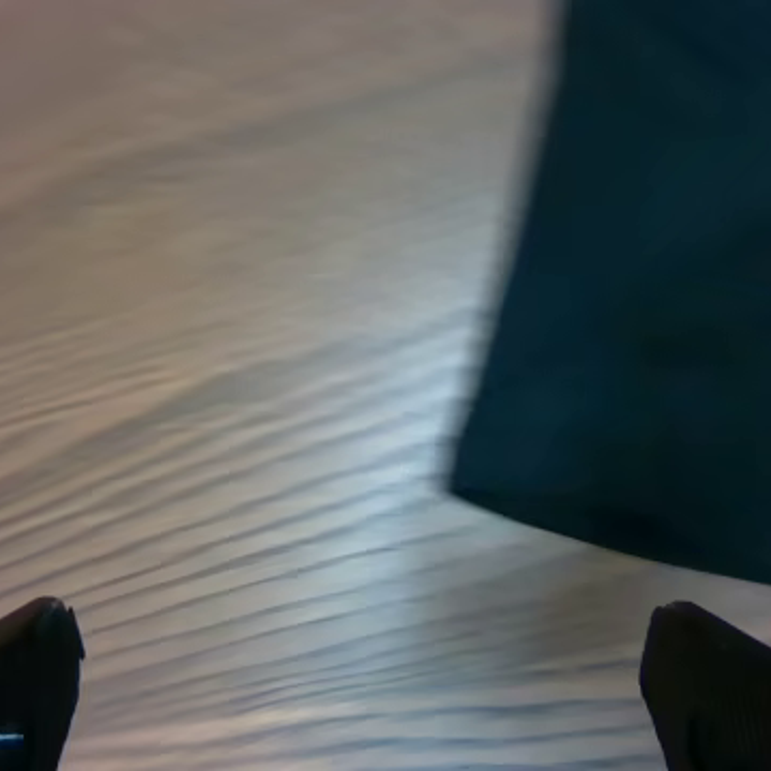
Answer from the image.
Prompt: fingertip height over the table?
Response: 14.1 centimeters.

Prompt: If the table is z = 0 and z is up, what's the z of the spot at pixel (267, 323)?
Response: 0.0 centimeters.

